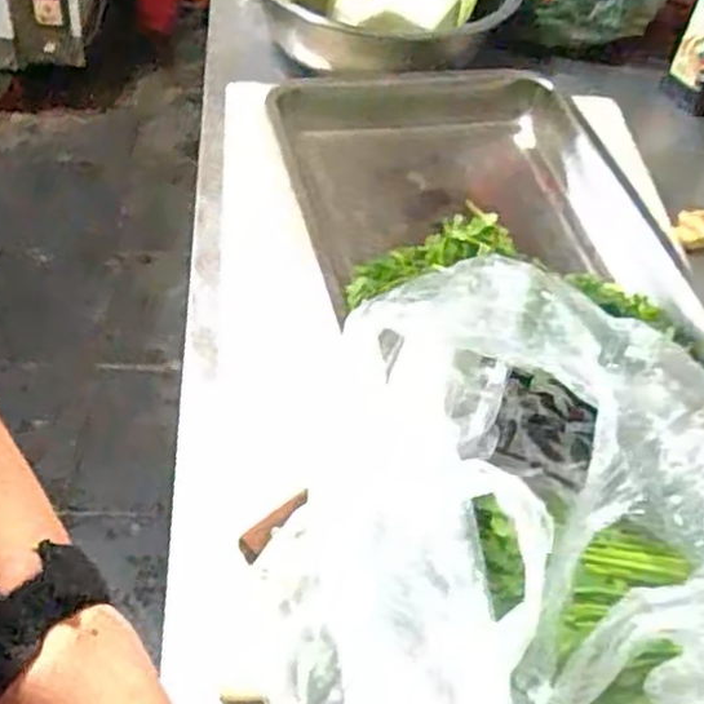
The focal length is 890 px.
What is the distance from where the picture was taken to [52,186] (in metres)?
1.978

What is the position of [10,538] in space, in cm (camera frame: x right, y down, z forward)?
(-13.0, 7.0, 33.2)

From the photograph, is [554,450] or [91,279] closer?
[554,450]

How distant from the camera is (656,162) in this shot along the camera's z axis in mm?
1031

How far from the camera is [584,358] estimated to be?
48.5 centimetres

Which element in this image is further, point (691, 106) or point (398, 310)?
point (691, 106)

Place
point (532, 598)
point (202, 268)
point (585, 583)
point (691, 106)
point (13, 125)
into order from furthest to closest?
1. point (13, 125)
2. point (691, 106)
3. point (202, 268)
4. point (585, 583)
5. point (532, 598)

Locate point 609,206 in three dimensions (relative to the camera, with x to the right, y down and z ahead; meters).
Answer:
(0.226, -0.131, 0.806)

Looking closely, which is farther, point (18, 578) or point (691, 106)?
point (691, 106)

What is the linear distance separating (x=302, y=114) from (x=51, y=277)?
1.121 metres

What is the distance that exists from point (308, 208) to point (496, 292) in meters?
0.272

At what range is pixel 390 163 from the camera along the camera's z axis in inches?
33.45

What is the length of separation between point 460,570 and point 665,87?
760 millimetres

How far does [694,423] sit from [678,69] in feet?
2.151

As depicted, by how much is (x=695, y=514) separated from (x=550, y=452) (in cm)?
13.6

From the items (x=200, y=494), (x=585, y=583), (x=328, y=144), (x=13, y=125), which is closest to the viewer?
(x=585, y=583)

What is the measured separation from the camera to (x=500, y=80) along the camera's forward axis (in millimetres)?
857

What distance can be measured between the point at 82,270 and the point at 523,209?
121.6 cm

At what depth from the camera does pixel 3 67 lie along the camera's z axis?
6.540 ft

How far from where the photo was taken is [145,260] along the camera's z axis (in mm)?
1749

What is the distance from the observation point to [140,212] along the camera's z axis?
1.956 metres

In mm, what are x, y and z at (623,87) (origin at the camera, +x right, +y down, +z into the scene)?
(302, -299, 1016)

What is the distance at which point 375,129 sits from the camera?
33.77 inches
